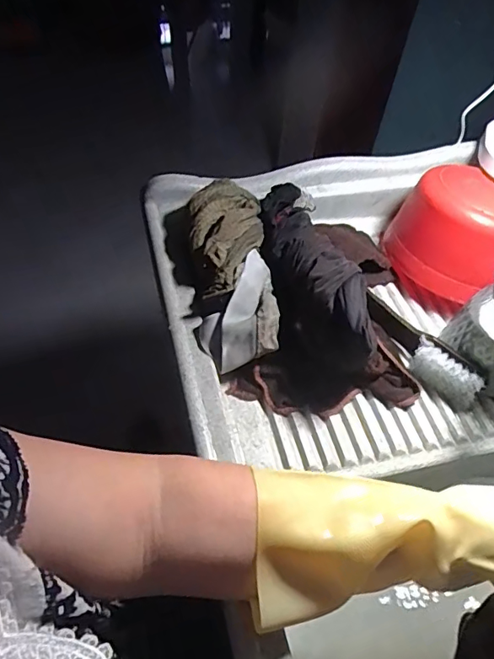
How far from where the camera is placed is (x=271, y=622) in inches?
12.36

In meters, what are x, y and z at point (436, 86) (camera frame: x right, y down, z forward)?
(0.539, -0.693, 1.384)

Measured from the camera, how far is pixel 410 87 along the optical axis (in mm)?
1347

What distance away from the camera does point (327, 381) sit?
485mm

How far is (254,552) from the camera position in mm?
317

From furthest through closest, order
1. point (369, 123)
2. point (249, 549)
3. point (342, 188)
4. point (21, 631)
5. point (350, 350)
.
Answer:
1. point (369, 123)
2. point (342, 188)
3. point (350, 350)
4. point (249, 549)
5. point (21, 631)

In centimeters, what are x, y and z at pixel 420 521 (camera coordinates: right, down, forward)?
(12.0, 13.3, 33.8)

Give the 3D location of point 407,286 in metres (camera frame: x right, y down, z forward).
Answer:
(0.206, -0.055, 0.625)

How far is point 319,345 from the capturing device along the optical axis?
18.54 inches

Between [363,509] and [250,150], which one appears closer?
[363,509]

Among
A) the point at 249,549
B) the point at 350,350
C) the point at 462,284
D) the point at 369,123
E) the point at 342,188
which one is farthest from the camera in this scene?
the point at 369,123

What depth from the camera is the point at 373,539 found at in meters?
0.332

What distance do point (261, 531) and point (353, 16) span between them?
130.4 cm

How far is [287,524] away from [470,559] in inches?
5.32

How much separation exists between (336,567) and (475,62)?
4.938 ft

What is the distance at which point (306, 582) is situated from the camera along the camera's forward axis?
32.2 cm

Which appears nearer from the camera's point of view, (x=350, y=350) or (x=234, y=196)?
(x=350, y=350)

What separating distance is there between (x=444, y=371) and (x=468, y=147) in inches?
13.37

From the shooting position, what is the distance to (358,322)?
0.435 metres

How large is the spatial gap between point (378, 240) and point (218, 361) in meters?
0.323

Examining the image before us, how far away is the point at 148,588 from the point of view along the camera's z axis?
31.7 centimetres

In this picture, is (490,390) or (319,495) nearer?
(319,495)

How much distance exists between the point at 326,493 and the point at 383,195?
0.438 m
